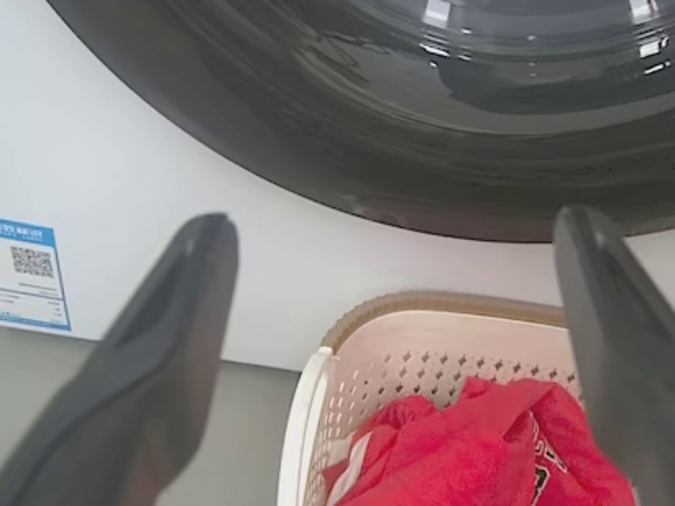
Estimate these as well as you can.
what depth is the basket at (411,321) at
541 millimetres
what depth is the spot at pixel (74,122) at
478 millimetres
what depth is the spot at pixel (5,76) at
461 millimetres
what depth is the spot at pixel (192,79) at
394 millimetres
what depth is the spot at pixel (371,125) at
402 millimetres
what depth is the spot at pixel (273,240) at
529 millimetres
